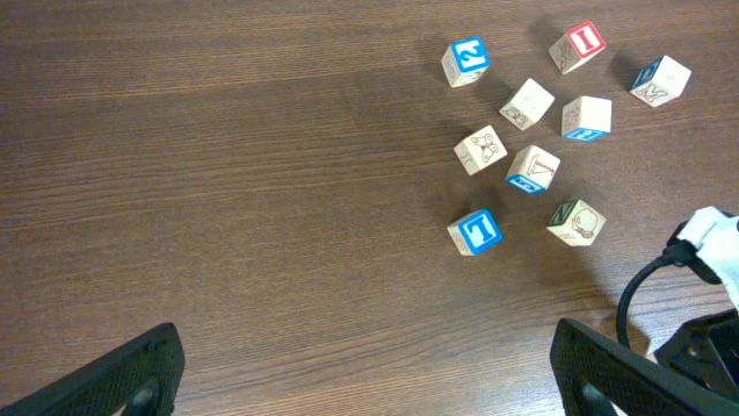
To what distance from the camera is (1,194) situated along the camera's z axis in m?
0.32

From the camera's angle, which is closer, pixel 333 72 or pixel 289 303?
pixel 289 303

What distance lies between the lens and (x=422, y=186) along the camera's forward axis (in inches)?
13.81

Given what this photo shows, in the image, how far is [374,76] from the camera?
36.0 cm

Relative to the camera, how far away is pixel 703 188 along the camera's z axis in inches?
14.79

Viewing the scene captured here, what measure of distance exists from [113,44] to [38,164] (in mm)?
125

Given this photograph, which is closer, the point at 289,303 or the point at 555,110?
the point at 289,303

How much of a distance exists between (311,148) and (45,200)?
0.760 feet

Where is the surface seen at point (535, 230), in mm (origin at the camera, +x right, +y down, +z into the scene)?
(157, 21, 355)

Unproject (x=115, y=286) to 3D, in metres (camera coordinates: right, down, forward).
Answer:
(-0.216, 0.066, 0.317)

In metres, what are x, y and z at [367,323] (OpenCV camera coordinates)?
(-0.002, 0.102, 0.331)

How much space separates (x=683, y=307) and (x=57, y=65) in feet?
2.06

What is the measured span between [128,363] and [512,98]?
1.142ft

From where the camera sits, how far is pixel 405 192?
34.9 cm

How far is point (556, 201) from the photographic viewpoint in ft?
1.18

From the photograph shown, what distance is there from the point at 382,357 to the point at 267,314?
4.21 inches

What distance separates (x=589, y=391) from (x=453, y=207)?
273 mm

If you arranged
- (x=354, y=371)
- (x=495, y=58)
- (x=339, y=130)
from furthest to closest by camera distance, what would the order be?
(x=495, y=58), (x=339, y=130), (x=354, y=371)

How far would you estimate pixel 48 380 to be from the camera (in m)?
0.30

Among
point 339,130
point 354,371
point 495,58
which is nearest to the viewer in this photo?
point 354,371

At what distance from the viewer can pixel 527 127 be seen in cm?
35.1

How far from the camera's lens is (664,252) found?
28.2 cm
